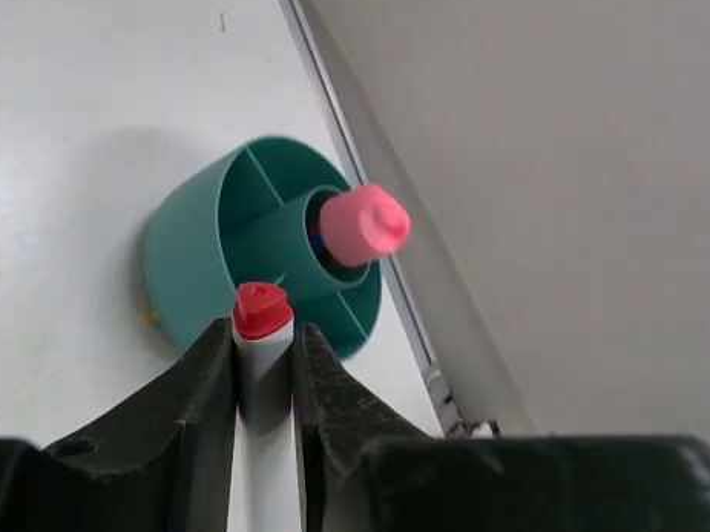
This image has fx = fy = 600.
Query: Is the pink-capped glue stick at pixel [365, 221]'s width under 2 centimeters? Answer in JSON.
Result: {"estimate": false}
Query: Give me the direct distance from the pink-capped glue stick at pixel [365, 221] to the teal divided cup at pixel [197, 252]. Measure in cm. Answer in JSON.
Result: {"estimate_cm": 9.5}
